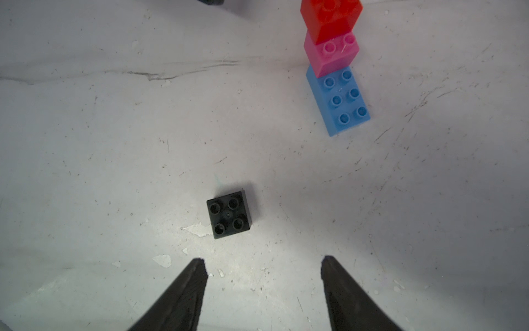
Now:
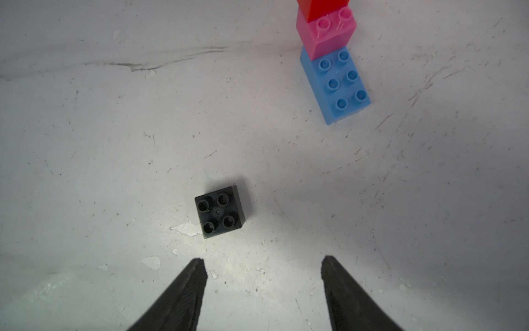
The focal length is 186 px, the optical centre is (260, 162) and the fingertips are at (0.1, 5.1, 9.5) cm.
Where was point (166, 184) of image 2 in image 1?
[178, 187]
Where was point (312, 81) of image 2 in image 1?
[317, 96]
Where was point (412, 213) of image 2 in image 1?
[407, 220]
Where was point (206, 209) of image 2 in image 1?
[217, 212]
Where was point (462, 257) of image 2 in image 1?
[452, 262]
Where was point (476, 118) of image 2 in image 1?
[466, 134]
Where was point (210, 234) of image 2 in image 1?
[221, 235]
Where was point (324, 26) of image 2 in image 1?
[330, 50]
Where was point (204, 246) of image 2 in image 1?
[212, 246]
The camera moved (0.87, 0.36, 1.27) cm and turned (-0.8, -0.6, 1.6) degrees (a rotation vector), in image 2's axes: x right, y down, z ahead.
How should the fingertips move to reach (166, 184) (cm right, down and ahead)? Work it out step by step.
Match in image 1: (178, 187)
Lens distortion: small
Corrected for the turn = (178, 187) rotated by (0.8, 0.6, -1.6) degrees = (181, 186)
Shift in x = 181 - 166 = 15 px
Pixels from centre = 181 - 260 = -79 px
Depth = (focal length * move right - pixels from centre * move ahead) / shift = (186 * 0.87 - (-79) * 1.27) / 15 = (161.82 - (-100.33)) / 15 = 262.15 / 15 = 17.5 cm
Right of the camera = (x - centre x) * depth / focal length = (166 - 260) * 17.5 / 186 = -8.8 cm
Down from the camera = (y - centre y) * depth / focal length = (184 - 162) * 17.5 / 186 = 2.1 cm
From the fingertips = (right, down, depth) - fingertips = (-8.8, 2.1, 17.5) - (0.1, 5.1, 9.5) = (-8.9, -3.0, 8.0) cm
Between the fingers? no
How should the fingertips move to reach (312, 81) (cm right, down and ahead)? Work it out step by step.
Match in image 1: (317, 96)
Lens distortion: small
Corrected for the turn = (317, 96) rotated by (0.8, 0.6, -1.6) degrees = (318, 91)
Shift in y = 91 - 81 = 10 px
Pixels from centre = 91 - 162 = -71 px
Depth = (focal length * move down - pixels from centre * move ahead) / shift = (186 * 0.36 - (-71) * 1.27) / 10 = (66.96 - (-90.17)) / 10 = 157.13 / 10 = 15.7 cm
Right of the camera ≈ 4.3 cm
Down from the camera ≈ -6.3 cm
From the fingertips = (right, down, depth) - fingertips = (4.3, -6.3, 15.7) - (0.1, 5.1, 9.5) = (4.2, -11.4, 6.2) cm
Between the fingers? no
